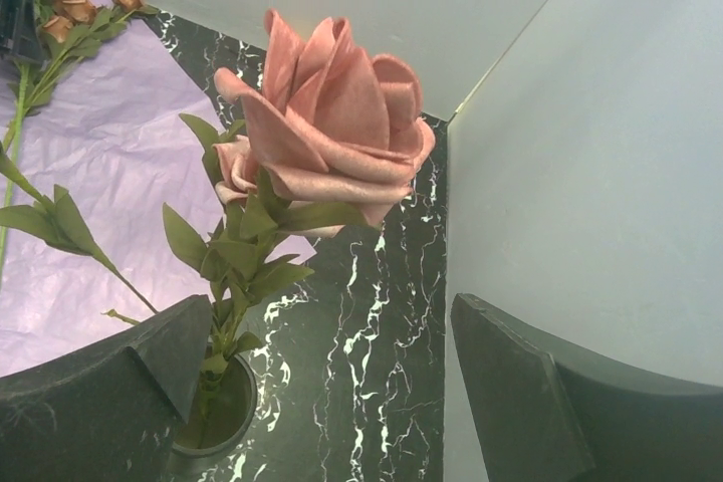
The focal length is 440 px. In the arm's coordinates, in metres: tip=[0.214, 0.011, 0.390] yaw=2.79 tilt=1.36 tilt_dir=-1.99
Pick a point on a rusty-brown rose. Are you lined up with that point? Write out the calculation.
Rusty-brown rose: at (342, 140)
Going straight down, the gripper lands at: (247, 383)
Offset right in the picture ≈ -0.021 m, ignoring height (the point only appears right of the landing spot because of the viewpoint)
Offset up in the picture ≈ 0.010 m
Picture right, in the arm's axes = (cos(yaw), sin(yaw)) = (cos(2.79), sin(2.79)) = (-0.939, 0.344)
Picture up, in the arm's axes = (-sin(yaw), cos(yaw)) = (-0.344, -0.939)
Move = offset right * picture right + offset up * picture up = -0.021 * (-0.939, 0.344) + 0.010 * (-0.344, -0.939) = (0.016, -0.017) m
Goal = tip + move = (0.214, 0.011) + (0.016, -0.017) = (0.230, -0.006) m
Distance to move = sqrt(0.016^2 + (-0.017)^2) = 0.023 m
Lined up (within 0.02 m)? 0.023 >= 0.02, so no
